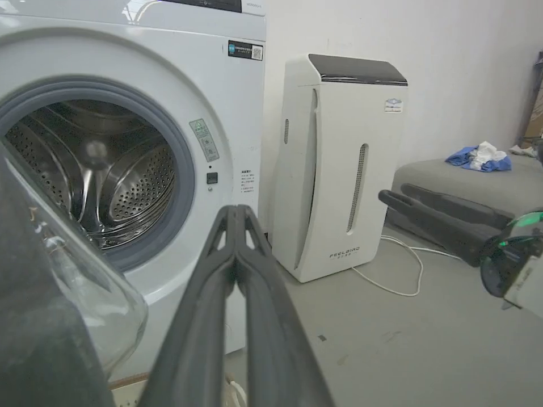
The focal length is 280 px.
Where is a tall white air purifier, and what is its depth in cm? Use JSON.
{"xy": [335, 171], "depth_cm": 85.6}
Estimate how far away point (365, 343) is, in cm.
76.4
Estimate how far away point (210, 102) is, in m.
0.467
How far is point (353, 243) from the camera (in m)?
1.024
